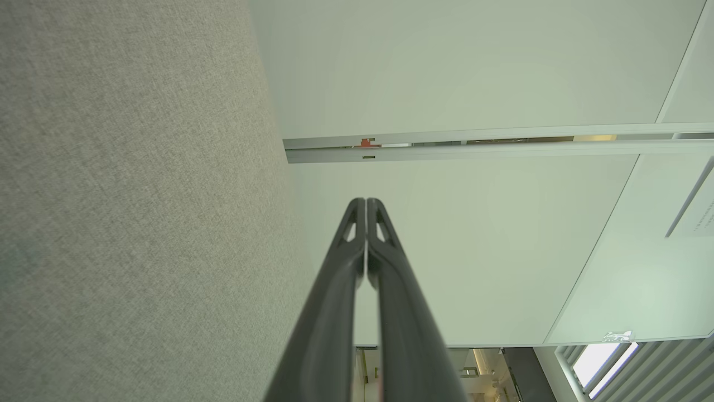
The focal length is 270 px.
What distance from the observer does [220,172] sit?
24.1cm

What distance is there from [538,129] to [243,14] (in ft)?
2.239

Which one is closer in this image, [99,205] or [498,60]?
[99,205]

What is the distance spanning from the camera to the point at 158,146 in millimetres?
176

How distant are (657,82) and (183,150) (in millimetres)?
937

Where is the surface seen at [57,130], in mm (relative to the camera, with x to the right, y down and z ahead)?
(-142, -28, 119)

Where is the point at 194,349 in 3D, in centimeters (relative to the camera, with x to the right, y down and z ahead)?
(-12.5, 12.2, 20.1)

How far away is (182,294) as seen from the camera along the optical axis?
192mm

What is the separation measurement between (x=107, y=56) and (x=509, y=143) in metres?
0.754

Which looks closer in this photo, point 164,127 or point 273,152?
point 164,127

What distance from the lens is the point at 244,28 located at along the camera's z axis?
304 mm

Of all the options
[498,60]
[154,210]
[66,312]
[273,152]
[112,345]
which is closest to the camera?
[66,312]

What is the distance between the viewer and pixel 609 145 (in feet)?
2.165

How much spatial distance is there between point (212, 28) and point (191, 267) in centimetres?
20.7

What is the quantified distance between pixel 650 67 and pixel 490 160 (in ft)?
1.307

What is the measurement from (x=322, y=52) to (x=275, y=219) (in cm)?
44.0

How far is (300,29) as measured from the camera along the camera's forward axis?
1.949ft

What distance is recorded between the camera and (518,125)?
65.9 centimetres

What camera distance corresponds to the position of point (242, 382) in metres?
0.263

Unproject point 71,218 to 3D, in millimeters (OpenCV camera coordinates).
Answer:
(-140, 13, 124)

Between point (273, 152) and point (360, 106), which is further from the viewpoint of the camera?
point (360, 106)

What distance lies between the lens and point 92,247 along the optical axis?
0.134m

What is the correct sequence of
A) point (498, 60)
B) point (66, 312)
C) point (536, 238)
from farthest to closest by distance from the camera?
point (536, 238), point (498, 60), point (66, 312)
